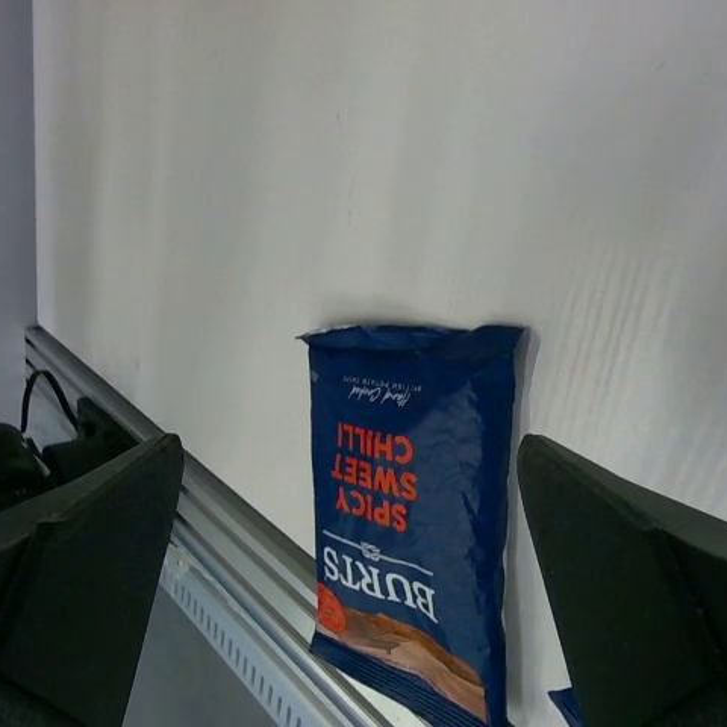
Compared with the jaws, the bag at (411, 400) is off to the right.
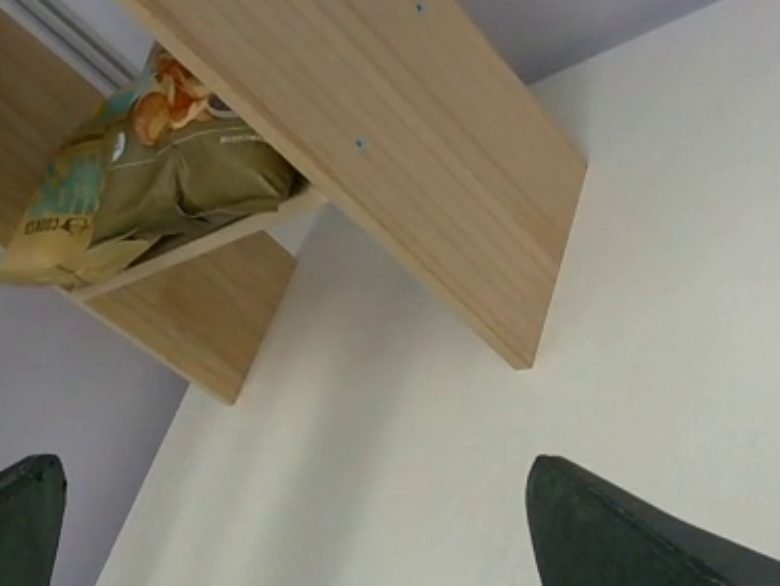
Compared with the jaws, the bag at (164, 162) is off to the left.
